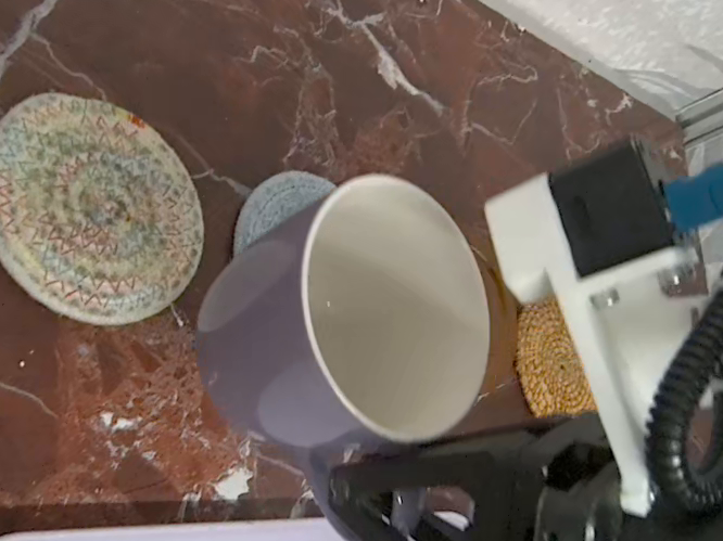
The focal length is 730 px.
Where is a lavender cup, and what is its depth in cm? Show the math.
Position in the image: (264, 339)
Endpoints: (342, 185), (345, 452)
Size in pixels = √((345 - 342)² + (452 - 185)²) = 267 px
Physical size ≈ 8.5 cm
Distance = focal length · physical size / size in pixels = 730 · 8.5 / 267 = 23.2 cm
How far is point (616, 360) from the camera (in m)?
0.20
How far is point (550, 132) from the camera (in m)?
0.61
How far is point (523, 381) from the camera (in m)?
0.51
